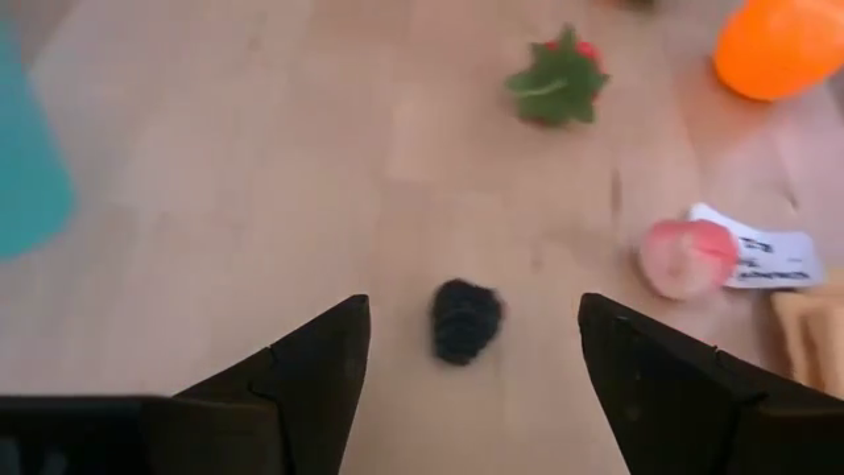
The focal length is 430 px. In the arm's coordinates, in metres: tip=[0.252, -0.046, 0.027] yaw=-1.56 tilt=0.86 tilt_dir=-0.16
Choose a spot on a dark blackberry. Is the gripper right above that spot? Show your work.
Dark blackberry: pixel (464, 318)
Where the gripper would land: (448, 336)
Offset right in the picture ≈ 0.005 m
Offset up in the picture ≈ 0.005 m
Picture right, in the arm's axes = (cos(yaw), sin(yaw)) = (cos(-1.56), sin(-1.56)) = (0.011, -1.000)
Picture up, in the arm's axes = (-sin(yaw), cos(yaw)) = (1.000, 0.011)
Move = offset right × picture right + offset up × picture up = 0.005 × (0.011, -1.000) + 0.005 × (1.000, 0.011) = (0.005, -0.005) m
Target = tip + move = (0.252, -0.046) + (0.005, -0.005) = (0.257, -0.051) m
Length of the move = √(0.005² + (-0.005)²) = 0.007 m
Lined up (within 0.02 m)? 0.007 < 0.02, so yes
